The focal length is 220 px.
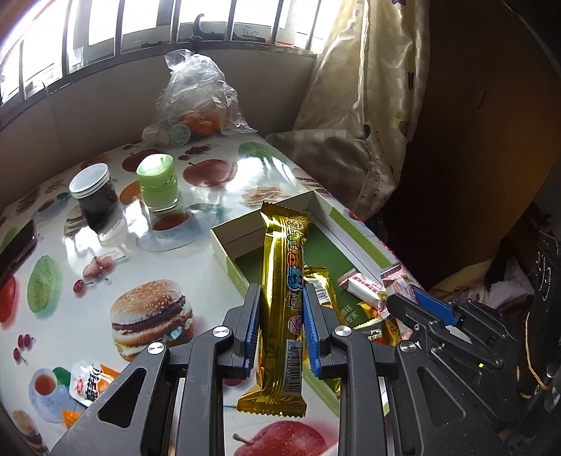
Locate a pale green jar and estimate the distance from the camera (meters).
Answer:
[159, 184], 0.232 meters

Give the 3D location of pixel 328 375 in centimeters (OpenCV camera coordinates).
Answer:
(1.8, 5.1, 6.6)

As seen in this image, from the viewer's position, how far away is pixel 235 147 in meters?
0.39

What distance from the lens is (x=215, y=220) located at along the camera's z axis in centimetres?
26.8

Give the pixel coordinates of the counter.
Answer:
(217, 196)

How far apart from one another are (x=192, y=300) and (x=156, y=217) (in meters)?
0.13

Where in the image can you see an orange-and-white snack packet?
(89, 380)

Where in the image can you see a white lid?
(91,190)

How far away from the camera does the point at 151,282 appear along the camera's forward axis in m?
0.20

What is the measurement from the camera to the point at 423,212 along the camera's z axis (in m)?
0.77

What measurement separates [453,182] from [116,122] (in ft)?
3.49

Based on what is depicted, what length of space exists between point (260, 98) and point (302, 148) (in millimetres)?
200

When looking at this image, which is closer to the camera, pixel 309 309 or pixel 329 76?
pixel 309 309

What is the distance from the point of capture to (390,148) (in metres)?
0.52

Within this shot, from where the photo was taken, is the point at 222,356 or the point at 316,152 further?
the point at 316,152

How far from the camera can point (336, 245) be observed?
26.7 cm

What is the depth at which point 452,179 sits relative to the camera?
595 millimetres

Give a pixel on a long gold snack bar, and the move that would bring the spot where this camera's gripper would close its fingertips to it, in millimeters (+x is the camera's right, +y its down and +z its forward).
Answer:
(283, 280), offset (2, -11, -19)

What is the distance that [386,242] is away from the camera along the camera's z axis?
870 mm

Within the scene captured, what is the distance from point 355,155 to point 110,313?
0.65m

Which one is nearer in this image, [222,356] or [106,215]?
[222,356]

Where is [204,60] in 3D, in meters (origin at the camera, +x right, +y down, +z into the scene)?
(-0.132, -0.313, 0.274)
